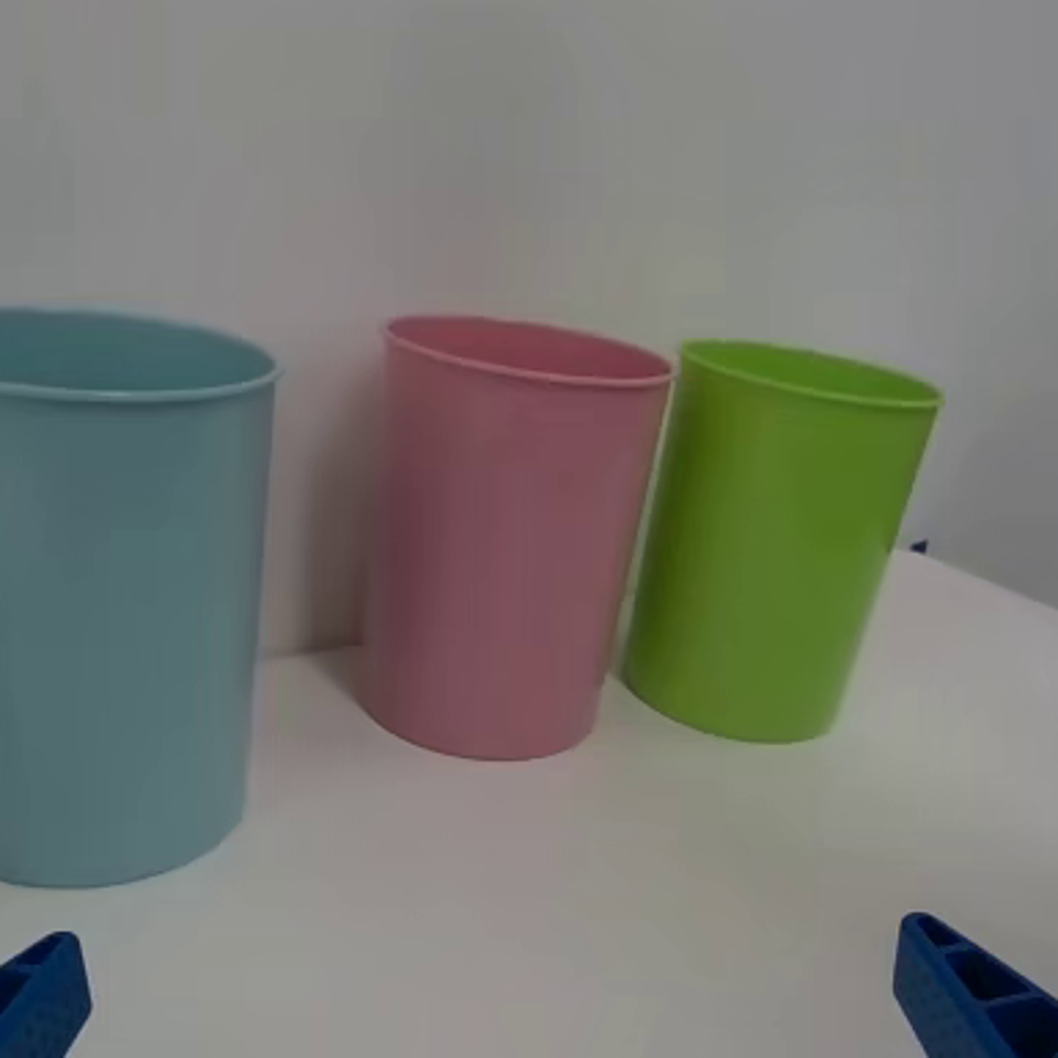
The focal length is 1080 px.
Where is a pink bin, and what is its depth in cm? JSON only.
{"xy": [512, 496], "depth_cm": 55.3}
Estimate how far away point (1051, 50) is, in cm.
88.6
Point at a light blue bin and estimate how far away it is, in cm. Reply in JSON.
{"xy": [78, 556], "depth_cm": 40.6}
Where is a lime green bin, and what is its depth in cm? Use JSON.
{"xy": [773, 526], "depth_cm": 62.7}
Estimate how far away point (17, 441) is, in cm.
38.0
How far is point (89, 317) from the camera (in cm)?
51.0
